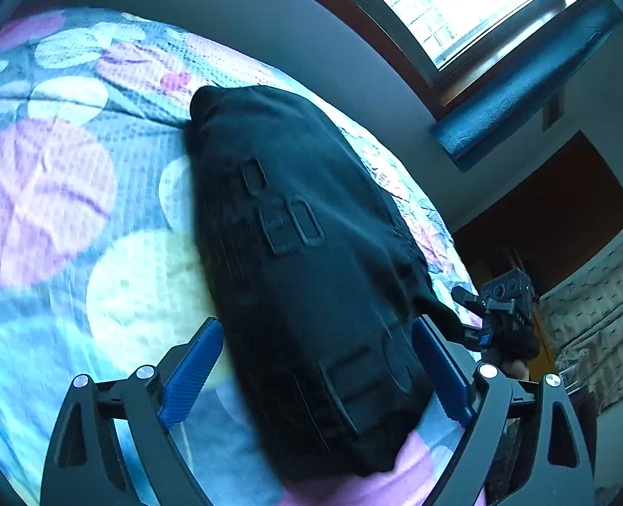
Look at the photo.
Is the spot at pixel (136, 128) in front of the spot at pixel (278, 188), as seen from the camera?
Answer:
nope
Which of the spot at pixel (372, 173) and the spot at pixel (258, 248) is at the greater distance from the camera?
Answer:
the spot at pixel (372, 173)
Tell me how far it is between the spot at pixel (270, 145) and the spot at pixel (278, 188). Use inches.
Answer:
1.5 inches
